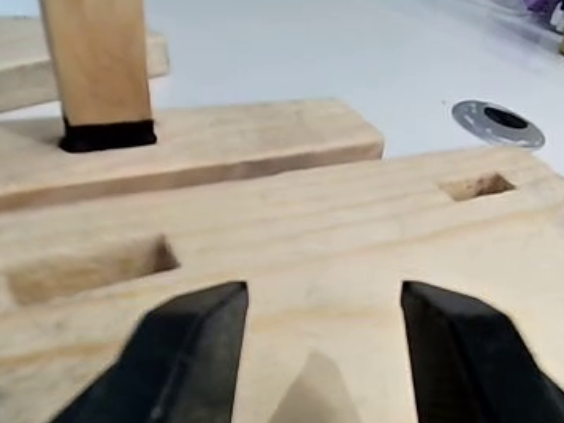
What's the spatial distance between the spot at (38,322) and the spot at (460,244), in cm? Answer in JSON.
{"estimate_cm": 12.1}

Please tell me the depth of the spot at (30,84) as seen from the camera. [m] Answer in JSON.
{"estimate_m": 0.200}

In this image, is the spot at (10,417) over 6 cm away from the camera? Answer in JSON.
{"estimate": true}

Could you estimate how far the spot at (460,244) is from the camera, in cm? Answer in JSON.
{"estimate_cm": 15.3}

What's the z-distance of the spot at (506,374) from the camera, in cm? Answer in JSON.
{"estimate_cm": 6.2}

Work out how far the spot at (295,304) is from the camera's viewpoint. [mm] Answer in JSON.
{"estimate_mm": 119}

